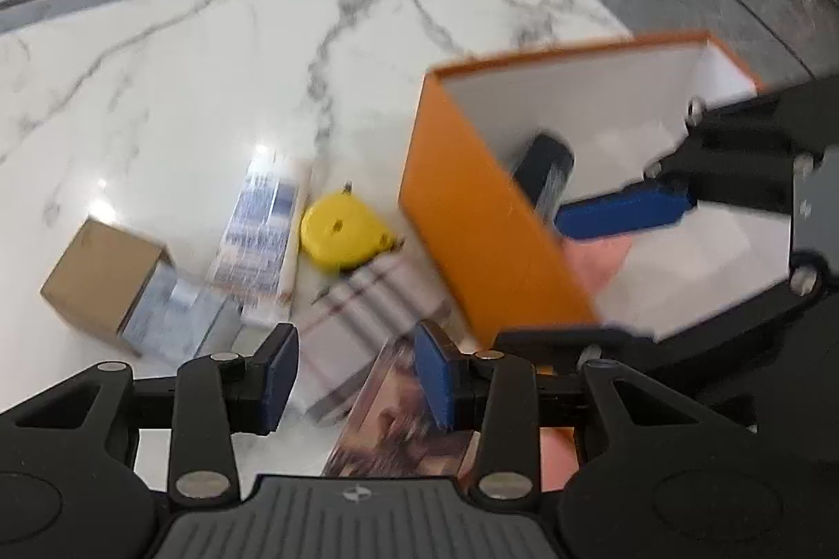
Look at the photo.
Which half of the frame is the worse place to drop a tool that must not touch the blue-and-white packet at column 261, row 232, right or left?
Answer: left
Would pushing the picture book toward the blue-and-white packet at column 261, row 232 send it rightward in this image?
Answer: no
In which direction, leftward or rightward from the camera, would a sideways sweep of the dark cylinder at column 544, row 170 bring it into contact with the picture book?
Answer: leftward
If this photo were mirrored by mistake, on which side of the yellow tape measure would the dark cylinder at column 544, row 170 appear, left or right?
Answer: left
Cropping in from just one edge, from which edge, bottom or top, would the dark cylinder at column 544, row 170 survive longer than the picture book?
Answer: bottom
